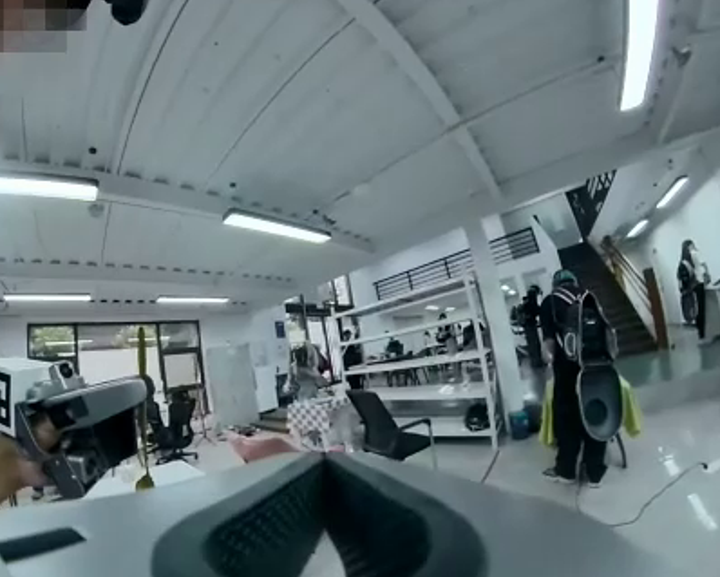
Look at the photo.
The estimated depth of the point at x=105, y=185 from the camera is 1.43 m.
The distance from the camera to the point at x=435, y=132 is 2.05 m.
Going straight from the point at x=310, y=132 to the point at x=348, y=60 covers 0.60 m.
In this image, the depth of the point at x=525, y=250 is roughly 6.79 m.
